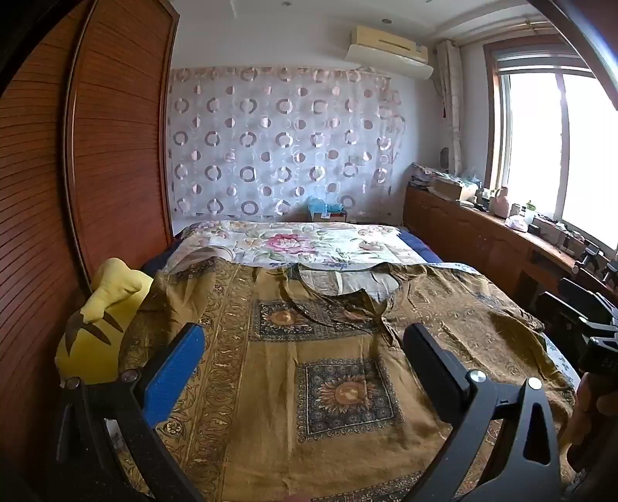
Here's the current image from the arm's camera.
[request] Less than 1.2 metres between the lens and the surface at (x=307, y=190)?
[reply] no
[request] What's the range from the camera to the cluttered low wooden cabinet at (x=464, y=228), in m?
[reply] 1.49
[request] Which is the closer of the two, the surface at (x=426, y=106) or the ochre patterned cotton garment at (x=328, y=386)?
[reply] ochre patterned cotton garment at (x=328, y=386)
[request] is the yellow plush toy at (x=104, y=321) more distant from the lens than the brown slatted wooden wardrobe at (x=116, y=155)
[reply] no
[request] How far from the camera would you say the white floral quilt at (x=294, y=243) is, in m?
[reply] 1.31
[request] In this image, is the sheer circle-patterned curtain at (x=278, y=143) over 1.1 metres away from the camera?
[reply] yes
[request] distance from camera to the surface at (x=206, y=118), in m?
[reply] 1.71
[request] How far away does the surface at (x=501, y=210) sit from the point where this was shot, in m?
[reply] 1.29
